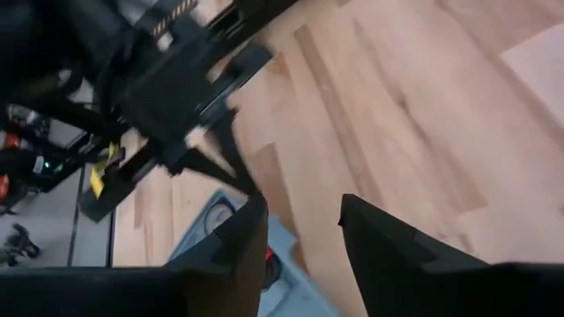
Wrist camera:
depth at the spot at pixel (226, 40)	42.6 centimetres.
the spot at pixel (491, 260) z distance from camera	19.4 centimetres.
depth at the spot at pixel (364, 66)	30.0 centimetres.
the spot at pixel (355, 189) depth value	26.2 centimetres.
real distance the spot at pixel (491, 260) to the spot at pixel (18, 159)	78.3 centimetres.
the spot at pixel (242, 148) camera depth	36.0 centimetres.
